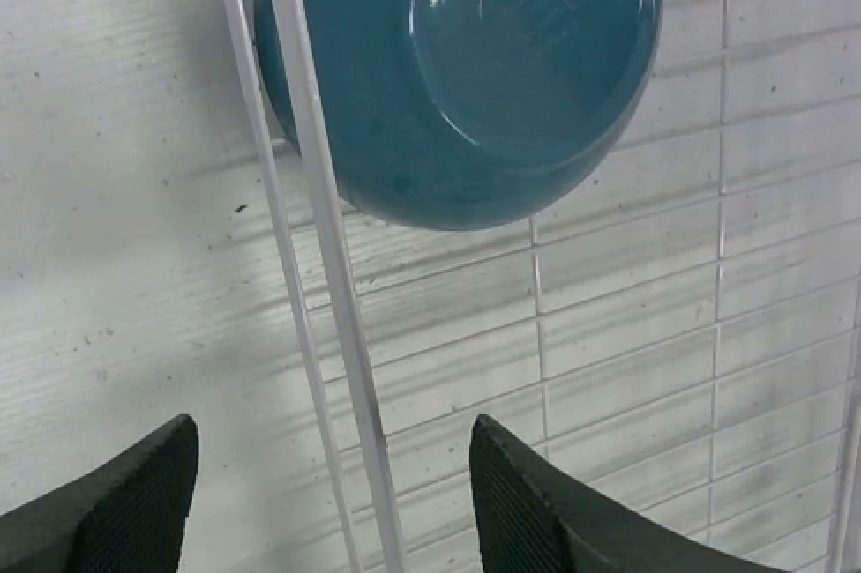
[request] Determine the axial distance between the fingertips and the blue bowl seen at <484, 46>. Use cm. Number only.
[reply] 7.6
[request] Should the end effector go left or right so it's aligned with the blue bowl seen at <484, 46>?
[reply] right
